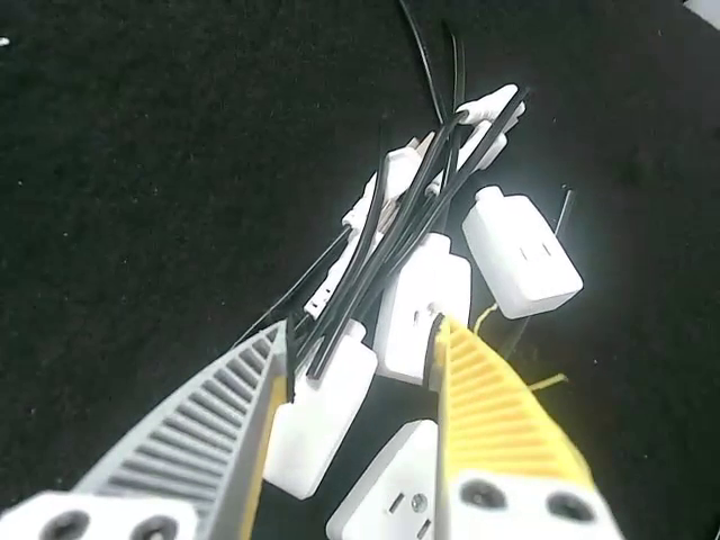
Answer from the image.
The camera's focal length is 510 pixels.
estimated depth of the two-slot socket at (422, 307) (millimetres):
183
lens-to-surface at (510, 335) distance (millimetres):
215
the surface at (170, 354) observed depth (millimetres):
173
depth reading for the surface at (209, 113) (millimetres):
207
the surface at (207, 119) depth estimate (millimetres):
206
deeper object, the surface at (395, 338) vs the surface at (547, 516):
surface at (395, 338)
